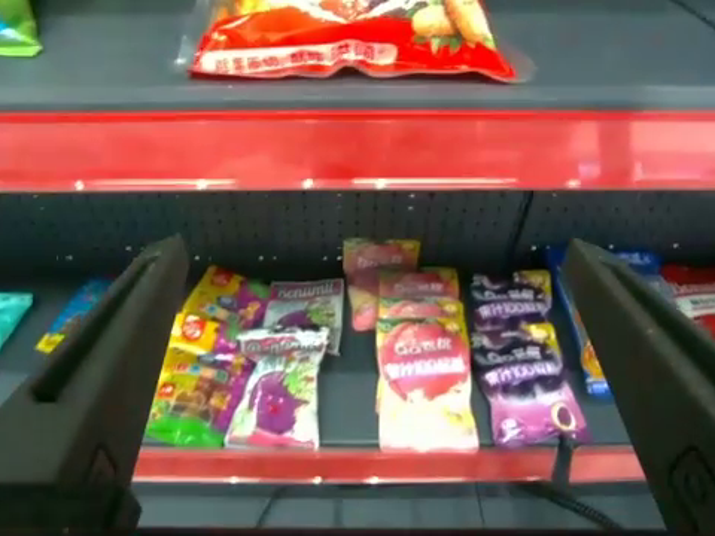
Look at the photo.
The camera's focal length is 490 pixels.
**Question:** Please tell me the depth of the red bags at pixel [350, 37] as seen from the camera. Reply in plain English.
**Answer:** About 26.0 centimeters.

**Question:** Camera distance of the spot at pixel [176, 212]? Reply in plain English.
**Answer:** Around 65.7 centimeters.

**Question:** How distant is the spot at pixel [248, 457] from the red bags at pixel [350, 37]? Reply in plain English.
**Answer:** I get 44.7 centimeters.

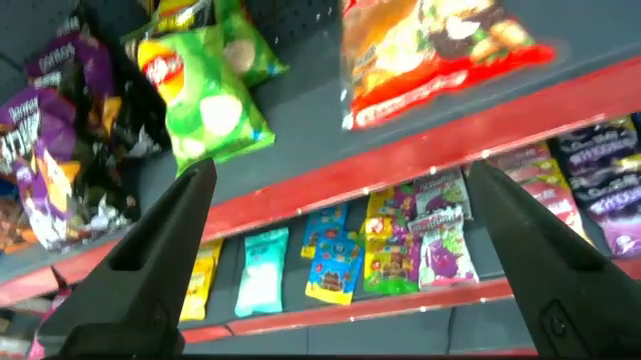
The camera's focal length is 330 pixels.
**Question:** Please tell me the depth of the green chip bags at pixel [205, 100] as seen from the camera. Reply in plain English.
**Answer:** About 39.3 centimeters.

**Question:** Camera distance of the spot at pixel [247, 83]? Reply in plain English.
**Answer:** Around 49.0 centimeters.

**Question:** How distant is the green chip bags at pixel [205, 100] from the spot at pixel [104, 75]? Reply in plain English.
**Answer:** I get 20.7 centimeters.

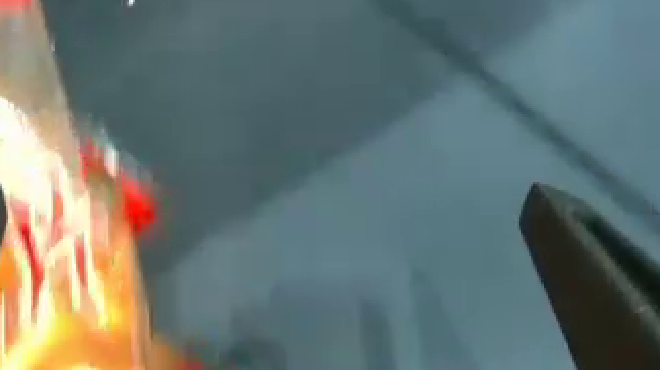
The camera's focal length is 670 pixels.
**Question:** Please tell me the depth of the spot at pixel [540, 148] as seen from the camera. Reply in plain English.
**Answer:** About 31.3 centimeters.

**Question:** Camera distance of the spot at pixel [238, 121]? Reply in plain English.
**Answer:** Around 33.8 centimeters.

**Question:** How distant is the spot at pixel [17, 39] from the spot at pixel [148, 274]? Reply in plain English.
**Answer:** I get 12.0 centimeters.

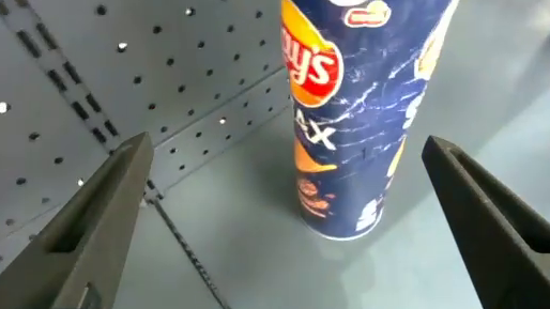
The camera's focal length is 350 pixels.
**Question:** Please tell me the depth of the spot at pixel [532, 35] as seen from the camera. Reply in plain English.
**Answer:** About 39.8 centimeters.

**Question:** Camera distance of the can at pixel [361, 103]? Reply in plain English.
**Answer:** Around 15.1 centimeters.

**Question:** How distant is the can at pixel [361, 103] from the spot at pixel [209, 41]? Reply in plain English.
**Answer:** I get 14.8 centimeters.

